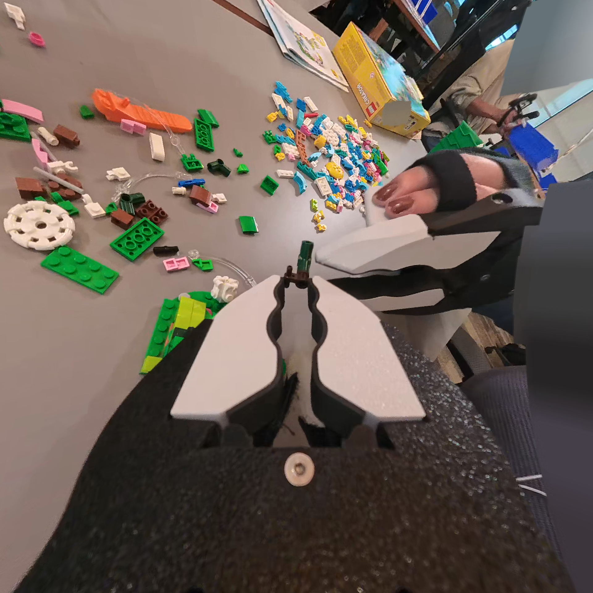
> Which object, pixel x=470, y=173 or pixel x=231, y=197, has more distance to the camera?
Pixel x=231, y=197.
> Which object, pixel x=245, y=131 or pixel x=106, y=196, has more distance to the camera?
Pixel x=245, y=131.
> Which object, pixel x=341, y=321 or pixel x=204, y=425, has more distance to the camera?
Pixel x=341, y=321.
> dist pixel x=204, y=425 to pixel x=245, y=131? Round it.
13 in.
